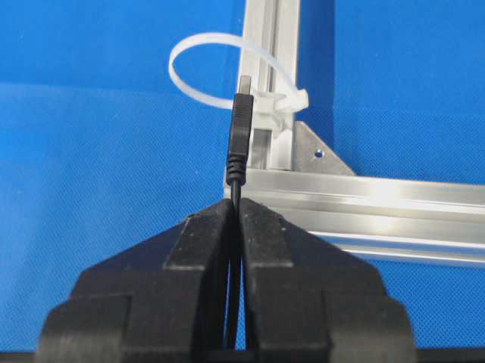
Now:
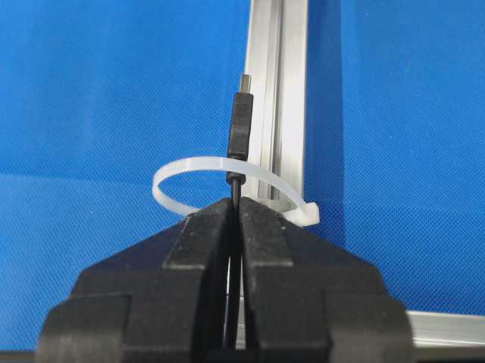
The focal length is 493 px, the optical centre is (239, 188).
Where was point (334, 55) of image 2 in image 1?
out of view
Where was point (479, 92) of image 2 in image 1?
[461, 15]
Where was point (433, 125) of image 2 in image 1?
[417, 43]
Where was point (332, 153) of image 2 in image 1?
[324, 67]
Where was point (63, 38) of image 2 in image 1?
out of view
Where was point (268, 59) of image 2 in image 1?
out of view
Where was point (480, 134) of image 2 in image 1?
[460, 50]
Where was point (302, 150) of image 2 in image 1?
[295, 54]
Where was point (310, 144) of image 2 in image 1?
[304, 59]
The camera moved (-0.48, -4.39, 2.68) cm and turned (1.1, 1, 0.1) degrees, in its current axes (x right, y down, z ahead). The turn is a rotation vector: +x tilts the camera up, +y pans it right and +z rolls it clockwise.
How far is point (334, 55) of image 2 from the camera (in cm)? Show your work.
Same point in image 1: out of view, so can't triangulate
Depth ≈ 27.4 cm
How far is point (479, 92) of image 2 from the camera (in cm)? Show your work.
Same point in image 1: (461, 15)
Lens distortion: small
With the camera's turn undone = (461, 15) rotated by (-1.1, -1, -0.1) degrees = (449, 26)
Shift in y = 26 - 92 = -66 px
Pixels from centre = 26 - 188 = -162 px
Depth = (focal length · move down - pixels from centre · move ahead) / shift = (493 · (-4.39) - (-162) · 2.68) / (-66) = (-2164.27 - (-434.16)) / (-66) = -1730.11 / (-66) = 26.2 cm
